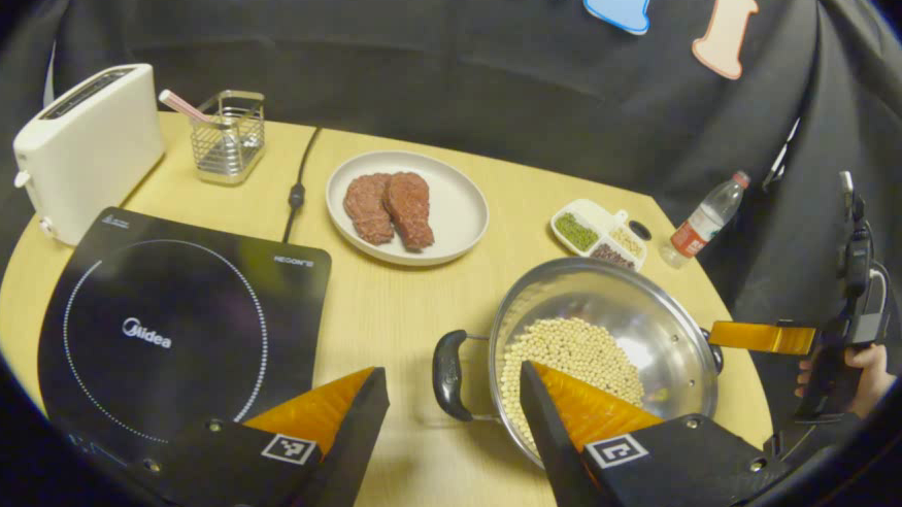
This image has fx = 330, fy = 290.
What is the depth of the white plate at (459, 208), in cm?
44.4
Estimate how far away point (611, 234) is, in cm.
53.8
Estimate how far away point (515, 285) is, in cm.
28.4
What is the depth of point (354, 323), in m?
0.291
